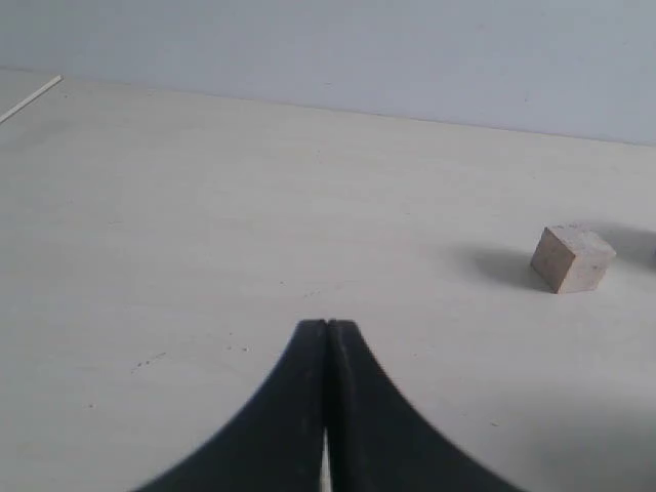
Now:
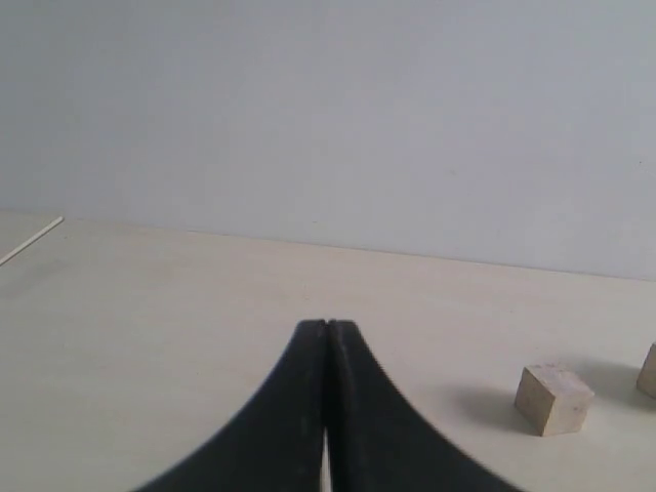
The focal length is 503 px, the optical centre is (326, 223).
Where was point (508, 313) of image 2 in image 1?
[530, 178]
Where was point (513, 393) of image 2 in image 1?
[530, 253]
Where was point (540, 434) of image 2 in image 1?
[555, 291]
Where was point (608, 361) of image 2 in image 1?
[630, 225]
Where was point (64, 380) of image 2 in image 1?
[76, 235]
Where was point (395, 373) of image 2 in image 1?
[410, 234]
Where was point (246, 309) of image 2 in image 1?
[257, 171]
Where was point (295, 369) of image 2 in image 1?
on the gripper
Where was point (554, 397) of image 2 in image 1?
[574, 256]
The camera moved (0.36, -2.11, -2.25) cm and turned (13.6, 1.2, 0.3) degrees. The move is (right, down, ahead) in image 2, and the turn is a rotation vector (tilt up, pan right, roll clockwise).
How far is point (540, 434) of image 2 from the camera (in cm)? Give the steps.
Same point in image 1: (555, 291)
Lens distortion: small
Without the rotation = (555, 291) rotated by (-13.6, -1.2, -0.3) degrees = (557, 417)
Shift in x = 557 - 540 = 17 px
Pixels from centre = 557 - 326 = 231 px
Depth = (focal length * move right - pixels from centre * move ahead) / shift = (503 * 0.36 - 231 * (-2.25)) / 17 = (181.08 - (-519.75)) / 17 = 700.83 / 17 = 41.2 cm
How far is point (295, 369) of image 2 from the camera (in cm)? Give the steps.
Same point in image 1: it moves with the camera, so can't triangulate
Estimated depth: about 9.1 cm
